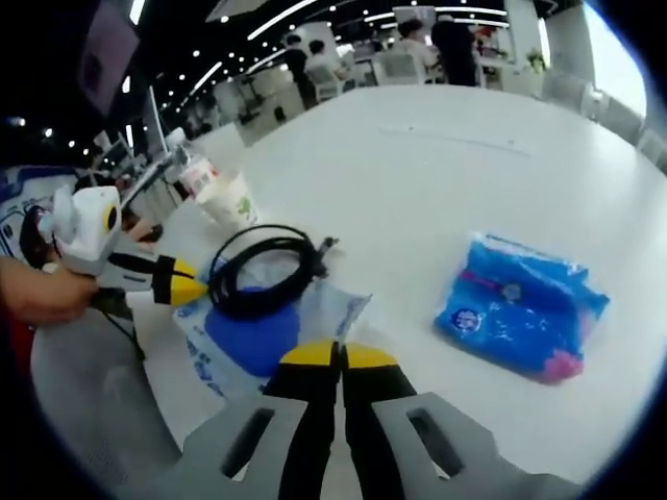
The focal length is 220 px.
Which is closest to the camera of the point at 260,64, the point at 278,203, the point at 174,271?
the point at 174,271

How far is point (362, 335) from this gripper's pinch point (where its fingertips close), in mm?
33

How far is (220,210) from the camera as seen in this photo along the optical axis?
241 millimetres

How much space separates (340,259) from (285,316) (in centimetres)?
7.7

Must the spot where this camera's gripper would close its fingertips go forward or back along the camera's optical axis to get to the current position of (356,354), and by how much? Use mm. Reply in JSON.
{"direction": "back", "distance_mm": 35}

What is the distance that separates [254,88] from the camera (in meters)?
3.83

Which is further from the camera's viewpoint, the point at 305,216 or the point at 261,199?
the point at 261,199

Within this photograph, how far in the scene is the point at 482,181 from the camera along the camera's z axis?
22.8 centimetres

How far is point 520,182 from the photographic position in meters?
0.21

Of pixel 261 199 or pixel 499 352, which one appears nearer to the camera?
pixel 499 352

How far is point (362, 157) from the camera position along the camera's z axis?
34.4 cm

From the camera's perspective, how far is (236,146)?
177.2cm

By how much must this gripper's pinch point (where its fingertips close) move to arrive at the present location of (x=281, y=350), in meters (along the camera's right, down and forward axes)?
(-0.052, 0.021, 0.017)

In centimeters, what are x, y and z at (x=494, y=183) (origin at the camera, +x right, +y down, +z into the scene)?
(19.6, -7.8, 21.9)

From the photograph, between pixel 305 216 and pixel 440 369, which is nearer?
pixel 440 369

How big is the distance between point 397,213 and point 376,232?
0.116ft

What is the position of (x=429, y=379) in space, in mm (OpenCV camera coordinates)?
(62, 90, 120)

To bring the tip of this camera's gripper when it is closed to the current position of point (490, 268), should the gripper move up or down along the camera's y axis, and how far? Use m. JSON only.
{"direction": "up", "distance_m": 0.040}

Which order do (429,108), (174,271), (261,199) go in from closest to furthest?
(174,271) < (261,199) < (429,108)

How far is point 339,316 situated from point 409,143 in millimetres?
320

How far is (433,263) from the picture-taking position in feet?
0.59

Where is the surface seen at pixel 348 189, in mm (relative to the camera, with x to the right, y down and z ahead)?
(15, -77, 291)

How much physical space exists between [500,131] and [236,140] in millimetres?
2075

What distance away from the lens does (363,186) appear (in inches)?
11.24

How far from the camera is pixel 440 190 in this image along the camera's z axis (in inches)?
9.40

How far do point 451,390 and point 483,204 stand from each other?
0.624 feet

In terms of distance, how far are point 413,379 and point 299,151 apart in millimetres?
464
